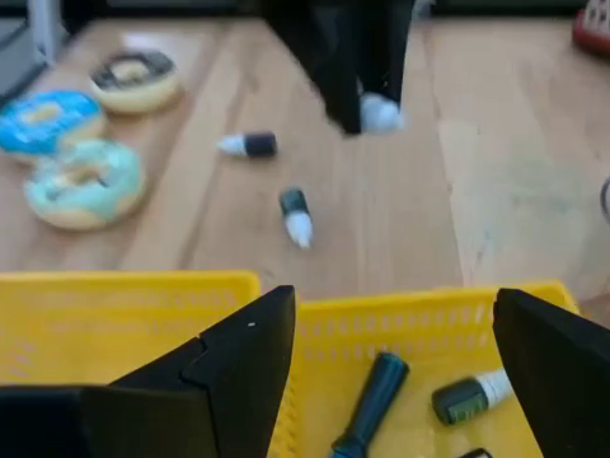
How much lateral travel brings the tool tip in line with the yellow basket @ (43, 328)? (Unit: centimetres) left: 19 centimetres
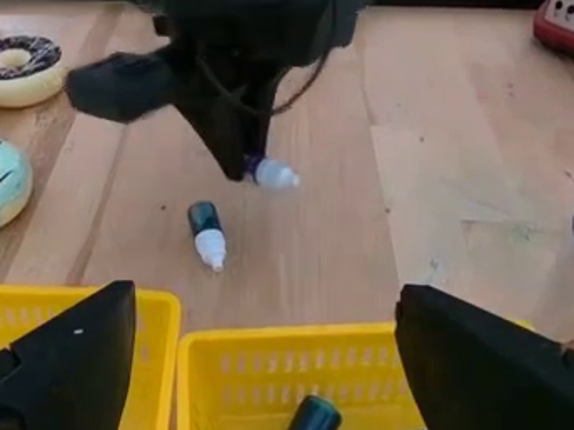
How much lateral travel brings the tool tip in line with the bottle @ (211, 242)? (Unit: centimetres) left: 1 centimetre
